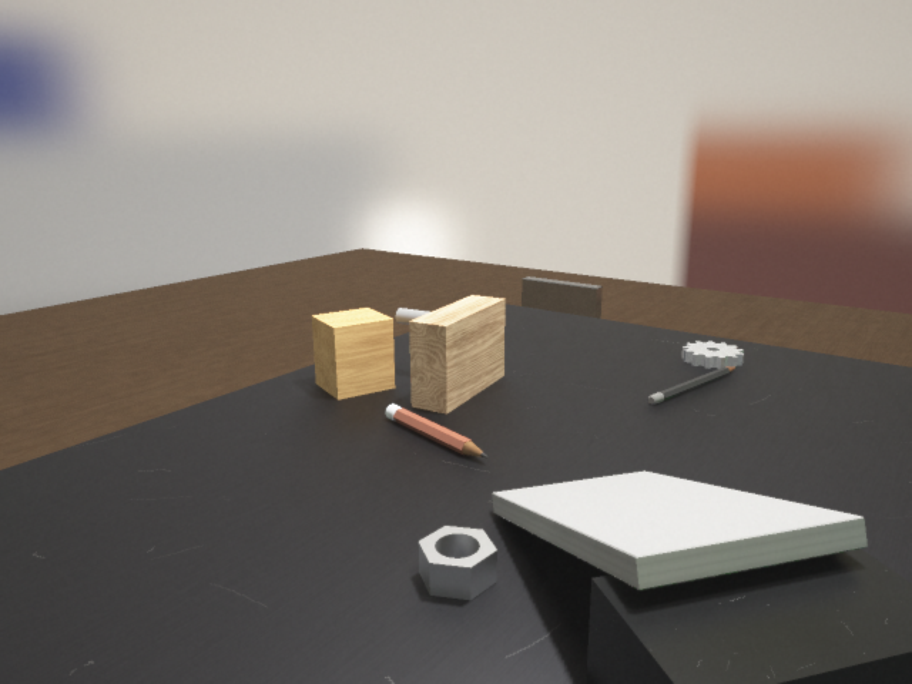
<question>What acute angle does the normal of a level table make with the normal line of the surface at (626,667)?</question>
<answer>90°</answer>
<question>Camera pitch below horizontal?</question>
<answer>16°</answer>
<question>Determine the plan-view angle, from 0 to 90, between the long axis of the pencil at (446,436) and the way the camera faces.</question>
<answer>40°</answer>
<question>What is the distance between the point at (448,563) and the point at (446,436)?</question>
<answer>15.8 cm</answer>
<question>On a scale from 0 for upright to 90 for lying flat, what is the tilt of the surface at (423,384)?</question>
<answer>0°</answer>
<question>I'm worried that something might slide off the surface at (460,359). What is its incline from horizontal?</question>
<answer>90°</answer>
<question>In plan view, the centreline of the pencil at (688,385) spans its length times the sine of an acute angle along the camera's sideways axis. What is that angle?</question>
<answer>50°</answer>
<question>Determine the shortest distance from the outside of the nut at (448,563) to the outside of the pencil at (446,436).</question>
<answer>10.4 cm</answer>
